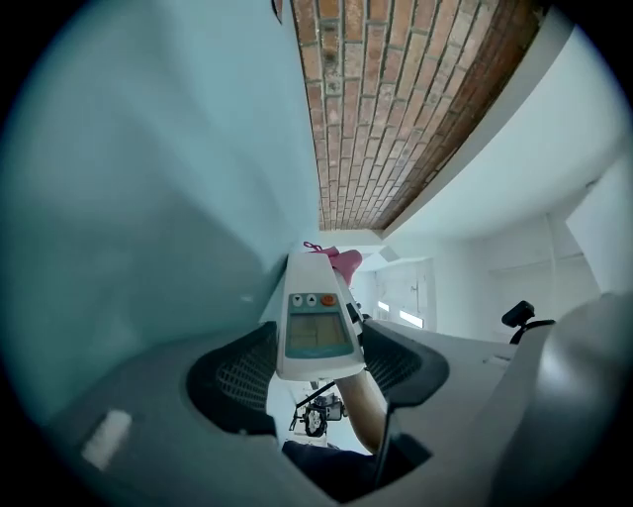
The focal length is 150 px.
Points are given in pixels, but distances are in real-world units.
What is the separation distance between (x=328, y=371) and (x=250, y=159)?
0.172 metres

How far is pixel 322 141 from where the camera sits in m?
0.546

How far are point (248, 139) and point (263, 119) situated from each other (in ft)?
0.161

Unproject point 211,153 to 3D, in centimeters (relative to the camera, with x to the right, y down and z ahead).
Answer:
(-6.6, -5.8, 7.0)

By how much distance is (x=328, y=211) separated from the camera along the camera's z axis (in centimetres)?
119.4

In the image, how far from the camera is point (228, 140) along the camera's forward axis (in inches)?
3.27

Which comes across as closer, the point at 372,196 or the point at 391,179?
the point at 391,179

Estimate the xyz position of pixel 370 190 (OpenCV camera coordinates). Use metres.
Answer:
(0.328, -0.381, 0.902)

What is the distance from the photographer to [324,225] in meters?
1.496

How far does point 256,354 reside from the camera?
0.201 ft

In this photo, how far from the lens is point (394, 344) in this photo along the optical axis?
5.9 cm

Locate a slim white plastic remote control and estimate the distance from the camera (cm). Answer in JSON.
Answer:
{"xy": [317, 323], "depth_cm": 9.4}

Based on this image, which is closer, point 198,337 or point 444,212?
point 198,337

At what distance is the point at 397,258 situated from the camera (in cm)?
162.3

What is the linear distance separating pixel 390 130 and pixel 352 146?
0.172m

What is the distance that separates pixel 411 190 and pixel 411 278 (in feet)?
10.876

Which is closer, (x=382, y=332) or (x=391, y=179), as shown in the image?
(x=382, y=332)

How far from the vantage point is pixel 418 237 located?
58.64 inches
